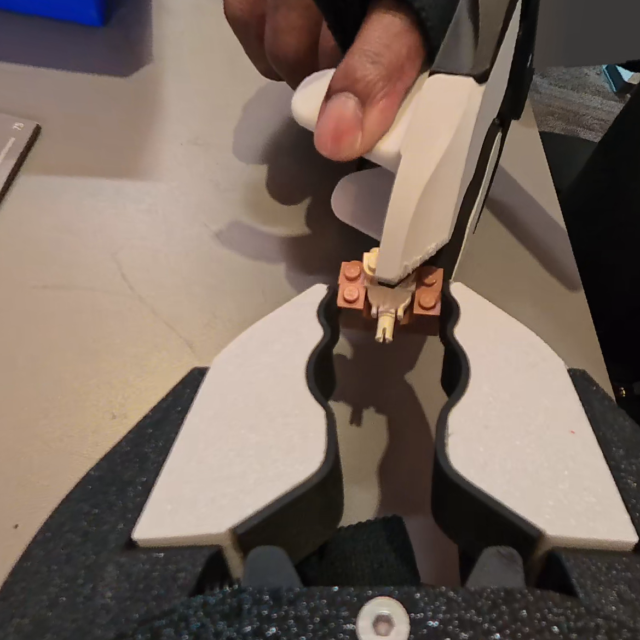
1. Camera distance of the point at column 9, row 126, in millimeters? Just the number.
202
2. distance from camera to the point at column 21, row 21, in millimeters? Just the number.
231
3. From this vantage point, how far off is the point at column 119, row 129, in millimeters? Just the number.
216
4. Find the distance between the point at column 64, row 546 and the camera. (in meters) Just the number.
0.067
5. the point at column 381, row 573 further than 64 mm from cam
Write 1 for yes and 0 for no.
1
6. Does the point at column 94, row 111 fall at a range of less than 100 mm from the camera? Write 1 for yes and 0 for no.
0
